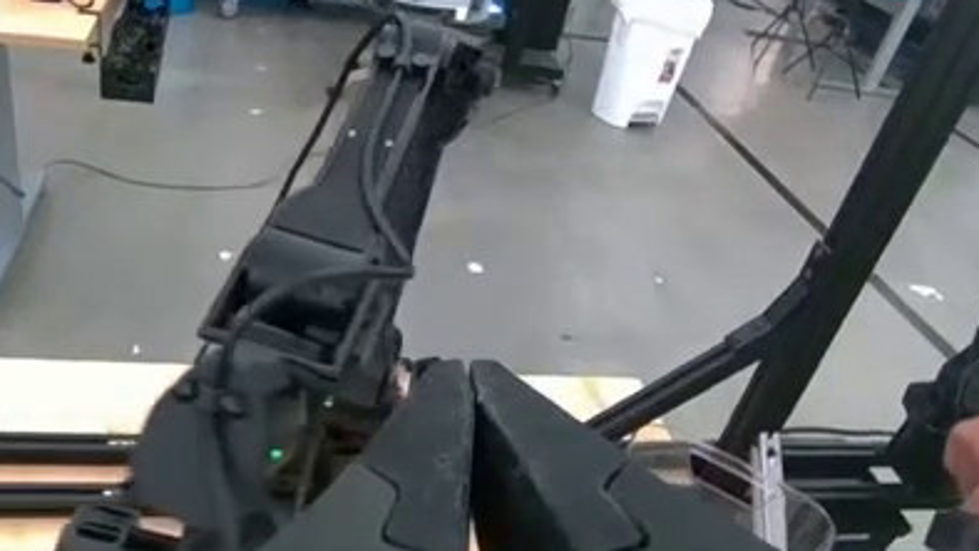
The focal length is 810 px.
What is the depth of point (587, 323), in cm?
245.7
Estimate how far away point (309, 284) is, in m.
0.415
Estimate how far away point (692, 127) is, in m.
3.985
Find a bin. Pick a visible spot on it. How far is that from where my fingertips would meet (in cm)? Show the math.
Where the fingertips would meet: at (474, 403), depth ≈ 11.0 cm
Bin: at (659, 11), depth ≈ 359.8 cm
Ahead = object depth - fingertip depth = 359.8 - 11.0 = 348.8 cm
Right of the fingertips ≈ 115.7 cm
Down from the fingertips ≈ -115.1 cm
Total distance = √(ahead² + right² + down²) = √(348.8² + 115.7² + (-115.1)²) = 385.1 cm
